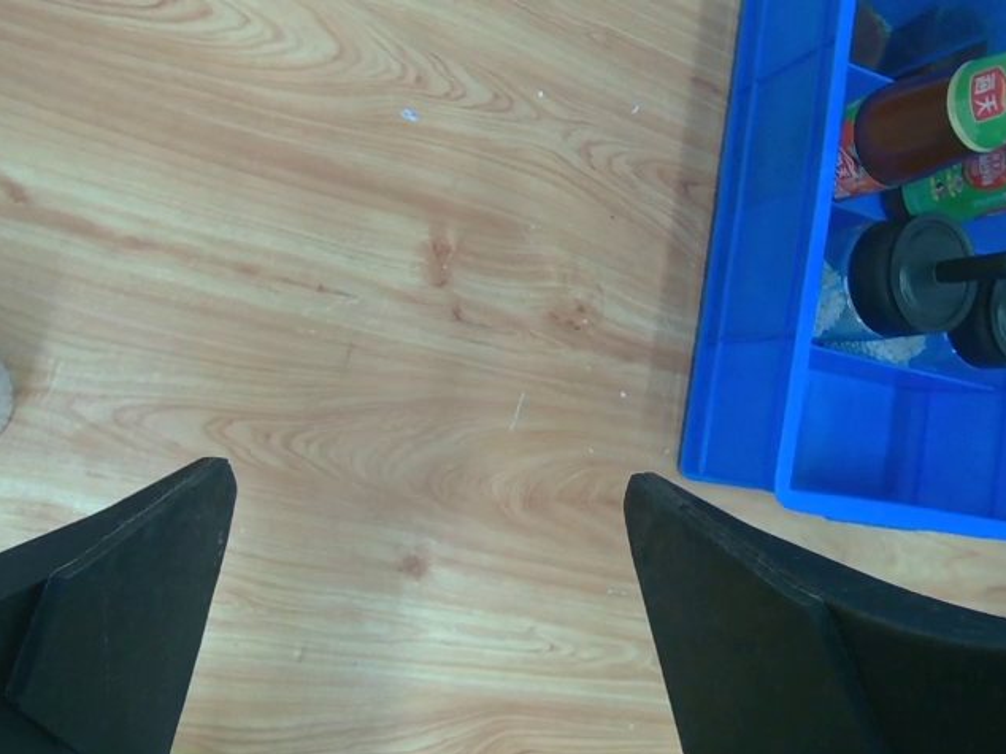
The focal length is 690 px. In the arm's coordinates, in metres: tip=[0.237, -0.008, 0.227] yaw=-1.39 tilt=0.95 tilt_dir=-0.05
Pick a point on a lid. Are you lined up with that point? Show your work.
Lid: at (908, 305)
Going straight down, the gripper lands at: (299, 435)
Error right in the image ≈ 0.279 m
Error up in the image ≈ 0.070 m
Image right, in the arm's axes = (cos(yaw), sin(yaw)) = (cos(-1.39), sin(-1.39)) = (0.180, -0.984)
Image up, in the arm's axes = (-sin(yaw), cos(yaw)) = (0.984, 0.180)
Move = error right · image right + error up · image up = 0.279 · (0.180, -0.984) + 0.070 · (0.984, 0.180) = (0.119, -0.262) m
New position = tip + move = (0.237, -0.008) + (0.119, -0.262) = (0.356, -0.270) m
Distance to move = √(0.119² + (-0.262)²) = 0.288 m
Lined up (within 0.02 m)? 0.288 ≥ 0.02, so no
